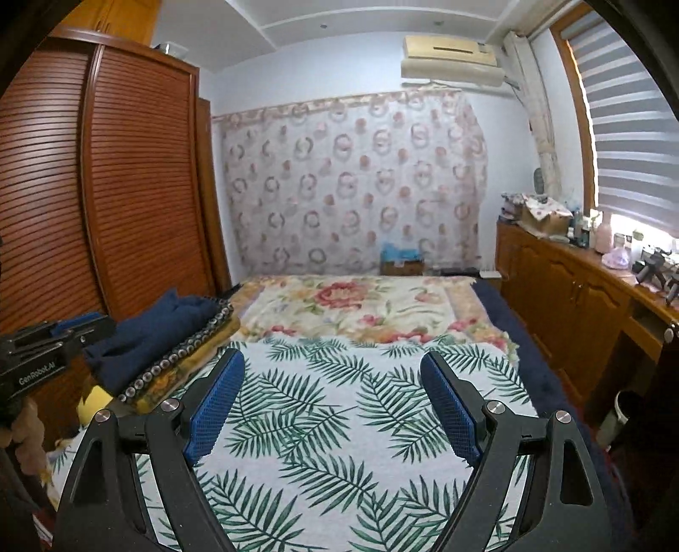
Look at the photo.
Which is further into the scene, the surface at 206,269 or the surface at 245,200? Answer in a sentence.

The surface at 245,200 is deeper.

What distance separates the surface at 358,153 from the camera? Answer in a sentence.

The depth is 1.91 meters.

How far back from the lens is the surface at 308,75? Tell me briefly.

Roughly 1.73 meters.

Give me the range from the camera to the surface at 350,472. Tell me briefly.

Estimated at 0.23 meters.

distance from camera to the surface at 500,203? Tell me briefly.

Looks like 1.83 meters.

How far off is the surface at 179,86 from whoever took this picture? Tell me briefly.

Maybe 0.92 meters.

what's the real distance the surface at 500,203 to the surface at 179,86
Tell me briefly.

Looks like 2.45 meters.

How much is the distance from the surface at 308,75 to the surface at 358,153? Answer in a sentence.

My estimate is 0.87 meters.

